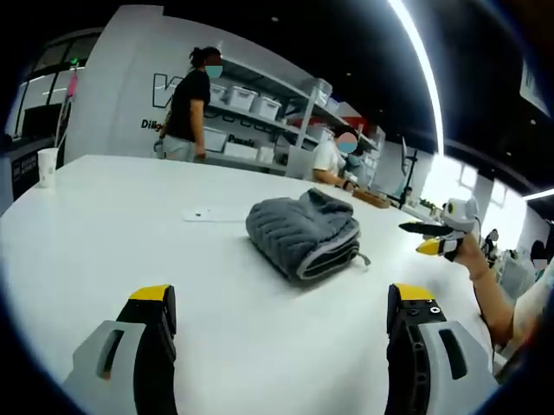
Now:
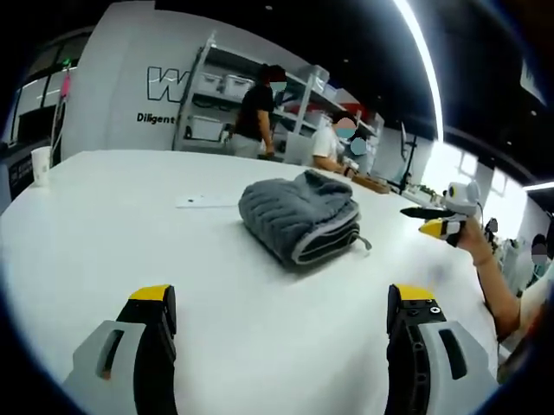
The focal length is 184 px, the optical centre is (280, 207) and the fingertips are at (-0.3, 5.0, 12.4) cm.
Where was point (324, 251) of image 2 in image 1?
[326, 267]
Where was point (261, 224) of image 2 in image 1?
[268, 241]
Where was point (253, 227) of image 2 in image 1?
[259, 243]
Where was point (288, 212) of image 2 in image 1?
[294, 230]
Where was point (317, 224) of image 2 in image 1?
[321, 242]
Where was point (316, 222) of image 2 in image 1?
[320, 241]
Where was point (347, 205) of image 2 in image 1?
[348, 223]
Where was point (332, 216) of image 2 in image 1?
[335, 235]
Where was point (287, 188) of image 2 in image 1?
[293, 208]
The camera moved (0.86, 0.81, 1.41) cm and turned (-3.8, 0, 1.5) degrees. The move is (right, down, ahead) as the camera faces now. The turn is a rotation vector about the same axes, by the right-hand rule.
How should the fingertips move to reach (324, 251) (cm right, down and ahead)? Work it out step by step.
Match in image 1: (326, 267)
Lens distortion: small
Without the rotation = (326, 267) rotated by (3.8, 0, -1.5) degrees = (327, 253)
Disparity in x = 327 - 324 = 3 px, too small to triangulate
Depth ~ 23.1 cm
Right of the camera ~ 5.7 cm
Down from the camera ~ 5.7 cm
From the fingertips = (right, down, depth) - fingertips = (5.7, 5.7, 23.1) - (-0.3, 5.0, 12.4) = (6.0, 0.7, 10.7) cm
Between the fingers? no
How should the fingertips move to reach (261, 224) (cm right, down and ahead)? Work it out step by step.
Match in image 1: (268, 241)
Lens distortion: small
Without the rotation = (268, 241) rotated by (3.8, 0, -1.5) degrees = (269, 229)
Disparity in x = 269 - 261 = 8 px, too small to triangulate
Depth ~ 21.7 cm
Right of the camera = (x - centre x) * depth / focal length = (261 - 280) * 21.7 / 184 = -2.2 cm
Down from the camera = (y - centre y) * depth / focal length = (224 - 207) * 21.7 / 184 = 2.0 cm
From the fingertips = (right, down, depth) - fingertips = (-2.2, 2.0, 21.7) - (-0.3, 5.0, 12.4) = (-1.9, -3.0, 9.3) cm
Between the fingers? no
